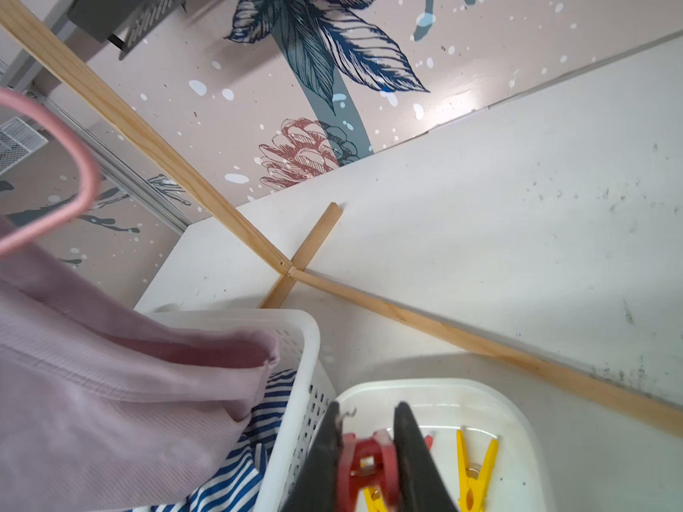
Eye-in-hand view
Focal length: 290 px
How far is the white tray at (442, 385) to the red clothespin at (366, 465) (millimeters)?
Roughly 150 mm
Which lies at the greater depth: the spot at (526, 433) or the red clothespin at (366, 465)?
The spot at (526, 433)
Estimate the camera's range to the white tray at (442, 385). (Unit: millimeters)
Roughly 205 mm
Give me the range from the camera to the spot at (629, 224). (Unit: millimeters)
Roughly 252 mm
